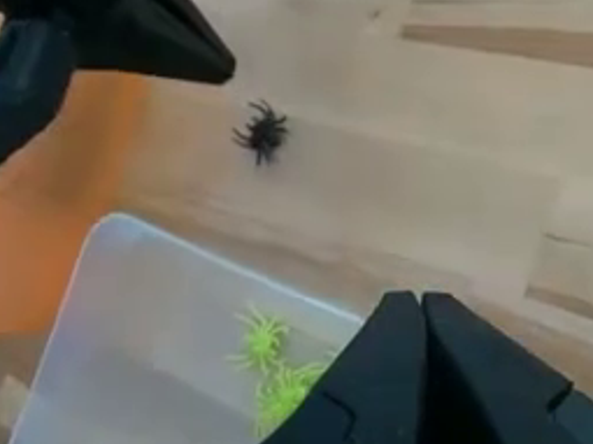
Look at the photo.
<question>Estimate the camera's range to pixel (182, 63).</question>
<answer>32.9 cm.</answer>
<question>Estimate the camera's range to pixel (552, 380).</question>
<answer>7.6 cm.</answer>
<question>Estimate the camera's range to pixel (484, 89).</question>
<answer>30.0 cm.</answer>
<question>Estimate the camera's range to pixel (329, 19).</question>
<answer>35.5 cm.</answer>
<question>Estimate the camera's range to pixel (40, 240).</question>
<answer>38.0 cm.</answer>
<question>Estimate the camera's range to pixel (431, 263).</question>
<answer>29.9 cm.</answer>
